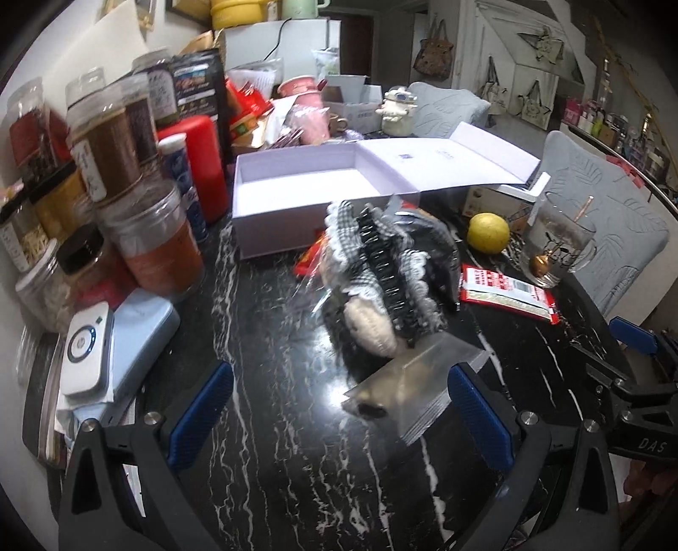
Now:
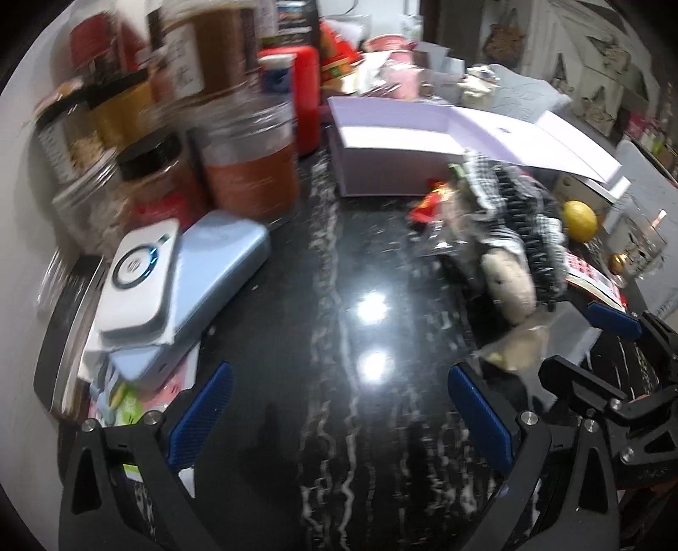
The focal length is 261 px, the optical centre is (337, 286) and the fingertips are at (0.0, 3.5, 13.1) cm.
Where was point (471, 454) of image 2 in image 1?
[352, 481]
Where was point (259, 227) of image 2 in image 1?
[166, 303]
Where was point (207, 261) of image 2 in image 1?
[131, 335]
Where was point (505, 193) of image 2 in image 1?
[368, 238]
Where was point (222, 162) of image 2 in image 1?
[131, 253]
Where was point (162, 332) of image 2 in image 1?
[106, 393]
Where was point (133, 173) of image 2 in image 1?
[69, 269]
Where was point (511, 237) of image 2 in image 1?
[367, 283]
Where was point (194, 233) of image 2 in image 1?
[122, 311]
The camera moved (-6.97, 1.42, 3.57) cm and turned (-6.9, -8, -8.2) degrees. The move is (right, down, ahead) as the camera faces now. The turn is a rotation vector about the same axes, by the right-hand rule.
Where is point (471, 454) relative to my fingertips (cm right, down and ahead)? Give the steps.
Match in image 1: (352, 481)
Lens distortion: too large to triangulate
Depth ≈ 12.2 cm
Right of the camera ≈ 8.4 cm
Down from the camera ≈ 10.6 cm
Offset = (right, down, depth) - fingertips = (8.4, 10.6, 12.2) - (0.0, 3.5, 13.1) = (8.4, 7.1, -0.9) cm
Between the fingers? no
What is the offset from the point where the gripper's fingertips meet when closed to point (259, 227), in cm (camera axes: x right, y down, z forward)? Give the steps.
Match in image 1: (166, 303)
Lens distortion: too large to triangulate
Depth ≈ 19.4 cm
Right of the camera ≈ -6.1 cm
Down from the camera ≈ -4.6 cm
Offset = (right, down, depth) - fingertips = (-6.1, -4.6, 19.4) - (0.0, 3.5, 13.1) = (-6.1, -8.1, 6.3) cm
Between the fingers? no
